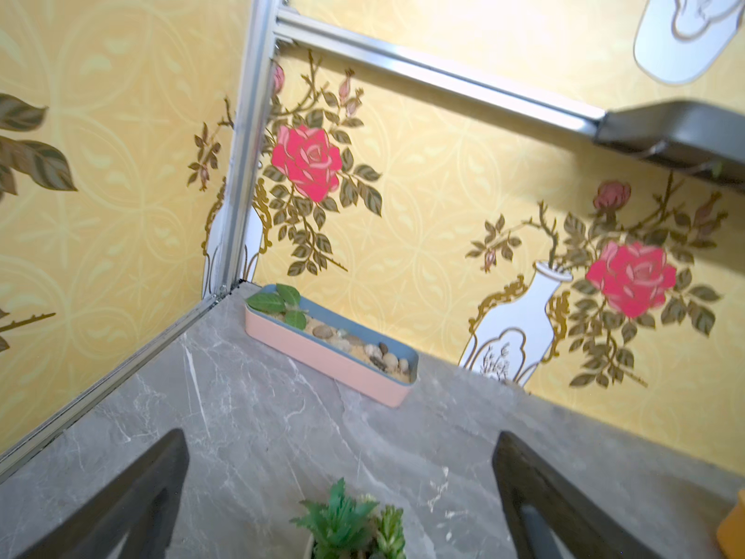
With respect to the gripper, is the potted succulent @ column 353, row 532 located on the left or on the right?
right
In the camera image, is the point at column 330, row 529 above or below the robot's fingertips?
below
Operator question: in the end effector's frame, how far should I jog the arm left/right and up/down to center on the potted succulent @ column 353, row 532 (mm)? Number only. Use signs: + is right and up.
(12, -166)
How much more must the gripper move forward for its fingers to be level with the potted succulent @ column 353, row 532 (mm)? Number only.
57
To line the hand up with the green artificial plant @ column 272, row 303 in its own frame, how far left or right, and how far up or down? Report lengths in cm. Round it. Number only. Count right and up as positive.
(-10, -17)
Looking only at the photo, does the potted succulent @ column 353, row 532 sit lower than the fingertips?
yes
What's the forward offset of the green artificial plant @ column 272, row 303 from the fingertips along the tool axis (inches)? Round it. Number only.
13
